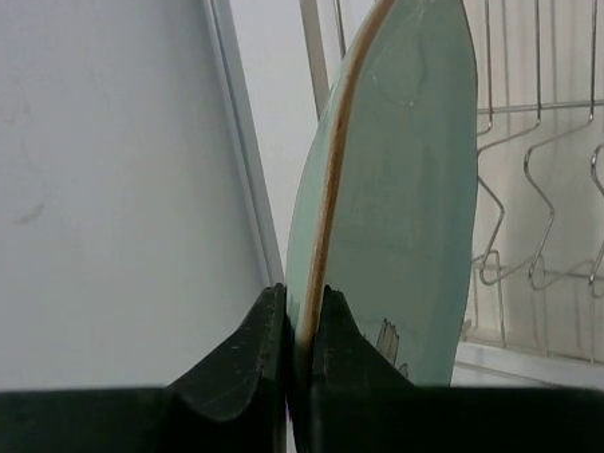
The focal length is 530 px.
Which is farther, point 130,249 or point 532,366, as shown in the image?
point 130,249

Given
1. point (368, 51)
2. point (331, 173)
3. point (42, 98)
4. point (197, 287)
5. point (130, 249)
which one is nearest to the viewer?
point (331, 173)

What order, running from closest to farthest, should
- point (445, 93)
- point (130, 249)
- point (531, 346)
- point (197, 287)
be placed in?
point (445, 93) → point (531, 346) → point (130, 249) → point (197, 287)

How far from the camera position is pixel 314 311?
0.357ft

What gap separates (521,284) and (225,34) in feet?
1.23

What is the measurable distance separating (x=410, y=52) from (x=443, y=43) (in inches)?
0.80

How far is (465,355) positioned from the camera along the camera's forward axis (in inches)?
16.75

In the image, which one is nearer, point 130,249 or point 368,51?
point 368,51

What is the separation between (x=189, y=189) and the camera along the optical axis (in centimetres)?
56.6

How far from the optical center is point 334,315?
12.0 cm

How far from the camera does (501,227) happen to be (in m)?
0.38

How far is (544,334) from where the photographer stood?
37.3cm

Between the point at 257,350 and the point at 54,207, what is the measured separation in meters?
0.42

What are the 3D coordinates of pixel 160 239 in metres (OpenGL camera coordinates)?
(-0.144, -0.013, -0.544)

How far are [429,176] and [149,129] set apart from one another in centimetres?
41.0

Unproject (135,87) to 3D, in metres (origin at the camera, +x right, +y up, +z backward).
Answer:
(-0.159, 0.133, -0.517)

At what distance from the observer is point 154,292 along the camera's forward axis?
541 mm

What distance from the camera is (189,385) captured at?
83mm

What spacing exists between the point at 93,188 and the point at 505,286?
0.37 meters

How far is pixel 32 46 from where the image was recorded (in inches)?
17.68

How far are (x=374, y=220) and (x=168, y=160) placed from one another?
428mm

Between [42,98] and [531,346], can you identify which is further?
[42,98]

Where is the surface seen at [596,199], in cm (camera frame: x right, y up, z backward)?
(19.2, 1.8, -33.0)
